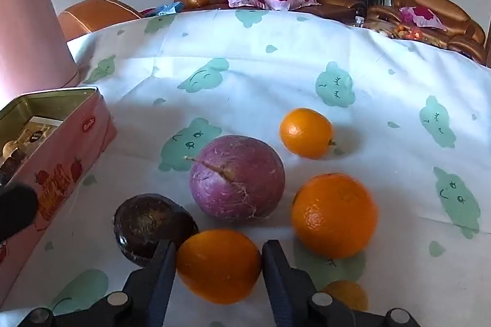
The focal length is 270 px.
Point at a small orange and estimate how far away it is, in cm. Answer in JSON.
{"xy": [306, 133], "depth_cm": 17.7}
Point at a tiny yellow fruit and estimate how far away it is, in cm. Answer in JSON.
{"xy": [346, 293], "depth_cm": 10.1}
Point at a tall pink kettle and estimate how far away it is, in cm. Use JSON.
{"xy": [16, 25], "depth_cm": 23.3}
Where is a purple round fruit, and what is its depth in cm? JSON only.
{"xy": [236, 179], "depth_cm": 12.5}
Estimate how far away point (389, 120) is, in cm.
21.7
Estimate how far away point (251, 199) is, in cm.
12.9
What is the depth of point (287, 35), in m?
0.28
